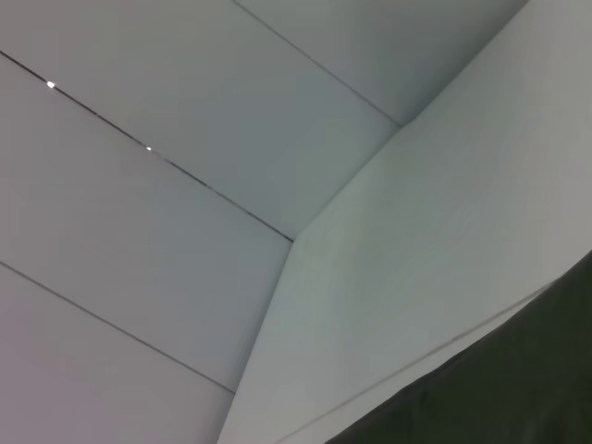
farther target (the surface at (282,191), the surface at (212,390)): the surface at (282,191)
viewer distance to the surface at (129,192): 109.2 cm
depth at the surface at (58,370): 89.7 cm
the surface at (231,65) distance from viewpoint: 99.3 cm
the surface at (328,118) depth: 103.6 cm
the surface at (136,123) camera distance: 110.3 cm
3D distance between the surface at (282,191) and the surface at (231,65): 28.6 cm
